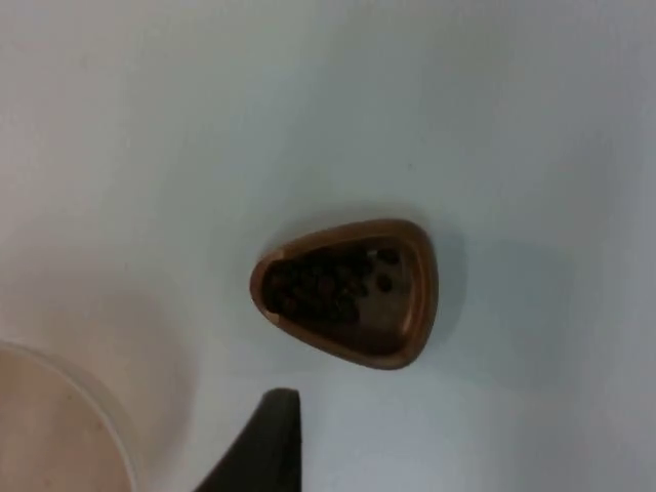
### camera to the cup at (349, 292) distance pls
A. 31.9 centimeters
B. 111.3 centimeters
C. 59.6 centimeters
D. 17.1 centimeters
A

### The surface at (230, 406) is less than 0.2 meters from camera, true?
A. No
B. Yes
A

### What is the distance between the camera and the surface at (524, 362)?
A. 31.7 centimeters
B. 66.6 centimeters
A

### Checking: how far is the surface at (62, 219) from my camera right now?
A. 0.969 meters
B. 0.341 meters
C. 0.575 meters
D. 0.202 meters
B

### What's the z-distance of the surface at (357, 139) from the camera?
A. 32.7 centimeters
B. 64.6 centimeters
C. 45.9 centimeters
A

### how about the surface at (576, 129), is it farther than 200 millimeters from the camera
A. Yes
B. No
A

